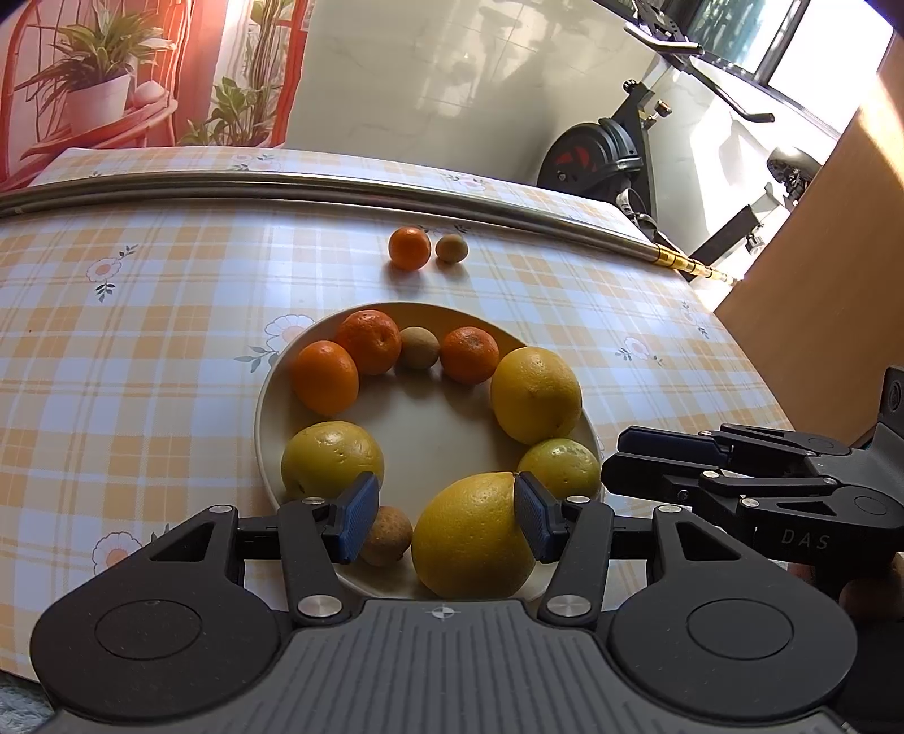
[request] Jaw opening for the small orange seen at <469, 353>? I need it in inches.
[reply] 1.4 in
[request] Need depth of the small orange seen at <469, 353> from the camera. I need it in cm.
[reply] 25.9 cm
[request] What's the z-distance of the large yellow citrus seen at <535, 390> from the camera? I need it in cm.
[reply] 22.9 cm
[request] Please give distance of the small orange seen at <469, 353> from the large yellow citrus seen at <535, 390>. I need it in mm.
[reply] 51 mm
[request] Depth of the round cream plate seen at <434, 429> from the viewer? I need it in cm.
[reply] 24.8 cm
